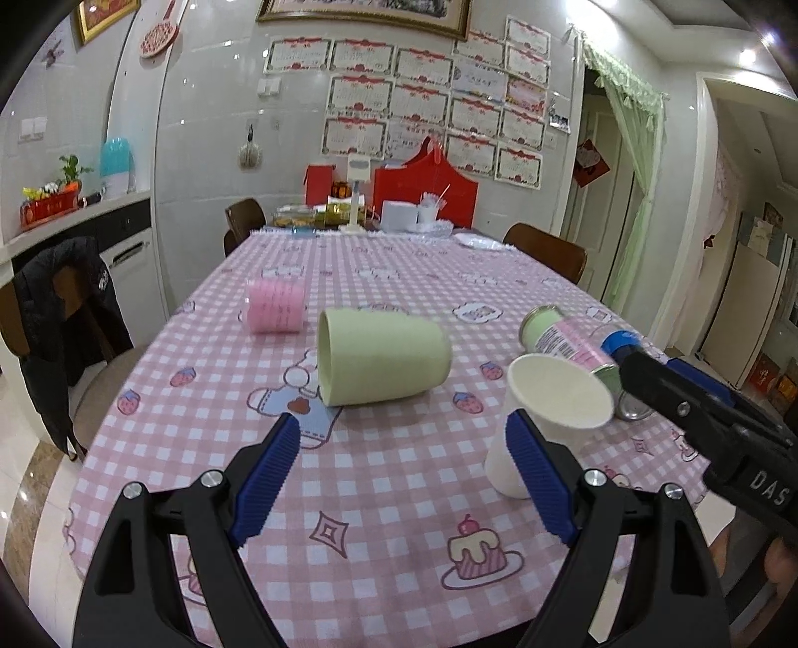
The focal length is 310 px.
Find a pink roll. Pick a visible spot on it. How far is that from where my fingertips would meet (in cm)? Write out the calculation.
Where the fingertips would meet: pixel (401, 413), depth ~ 13.1 cm
Pink roll: pixel (275, 302), depth ~ 30.9 cm
Ahead = object depth - fingertip depth = 30.9 - 13.1 = 17.8 cm
Right of the fingertips ~ -13.5 cm
Down from the fingertips ~ -6.8 cm
Distance = sqrt(ahead**2 + right**2 + down**2) = sqrt(17.8**2 + (-13.5)**2 + (-6.8)**2) = 23.4 cm
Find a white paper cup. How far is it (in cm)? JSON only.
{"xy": [563, 399], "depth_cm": 19.3}
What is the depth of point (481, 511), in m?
0.18
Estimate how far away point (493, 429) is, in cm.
24.9
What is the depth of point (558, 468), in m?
0.08
